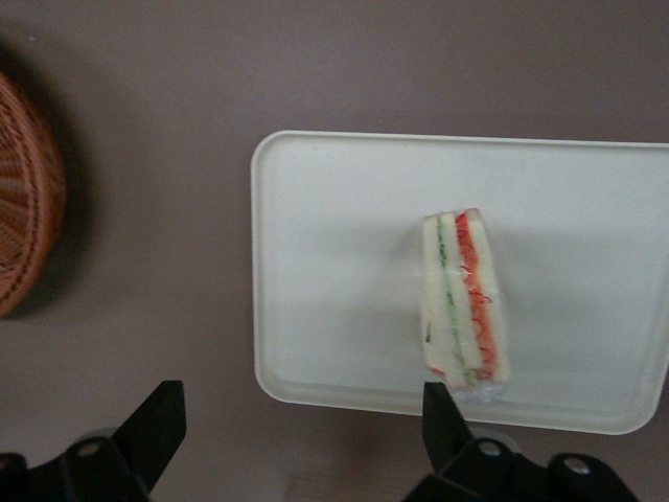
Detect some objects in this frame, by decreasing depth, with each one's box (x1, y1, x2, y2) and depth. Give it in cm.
1. white plastic tray: [252, 132, 669, 434]; 34.5 cm
2. brown wicker basket: [0, 74, 66, 316]; 33.1 cm
3. wrapped sandwich: [421, 209, 510, 401]; 30.4 cm

